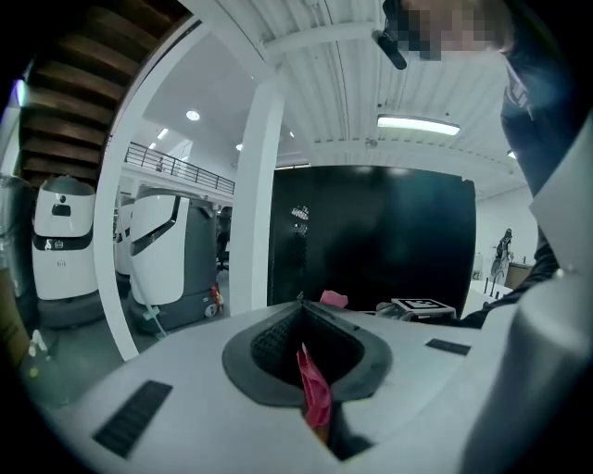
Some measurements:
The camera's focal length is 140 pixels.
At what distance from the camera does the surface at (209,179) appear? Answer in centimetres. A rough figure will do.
Roughly 606 cm.
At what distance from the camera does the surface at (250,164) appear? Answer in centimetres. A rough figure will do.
Roughly 102 cm.
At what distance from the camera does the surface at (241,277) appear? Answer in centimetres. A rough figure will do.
Roughly 104 cm.
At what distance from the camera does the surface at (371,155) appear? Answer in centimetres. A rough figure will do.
Roughly 276 cm.
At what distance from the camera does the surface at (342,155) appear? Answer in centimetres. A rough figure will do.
Roughly 296 cm.
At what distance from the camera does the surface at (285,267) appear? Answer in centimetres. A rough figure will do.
Roughly 25 cm.
